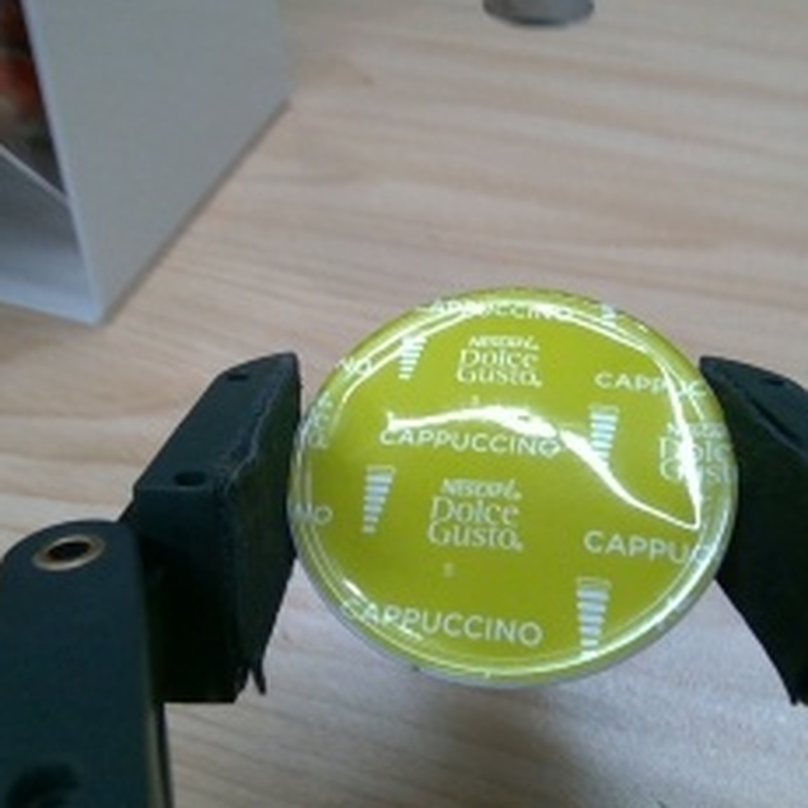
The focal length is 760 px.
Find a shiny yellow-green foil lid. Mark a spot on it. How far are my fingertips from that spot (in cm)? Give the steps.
Where the fingertips would meet: pixel (491, 446), depth ~ 11.2 cm
Shiny yellow-green foil lid: pixel (512, 484), depth ~ 9.0 cm
Ahead = object depth - fingertip depth = 9.0 - 11.2 = -2.2 cm
Right of the fingertips ~ 0.1 cm
Down from the fingertips ~ 0.3 cm
Distance = sqrt(ahead**2 + right**2 + down**2) = sqrt((-2.2)**2 + 0.1**2 + 0.3**2) = 2.2 cm
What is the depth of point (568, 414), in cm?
9.2
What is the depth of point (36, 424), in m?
0.183
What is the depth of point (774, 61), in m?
0.304
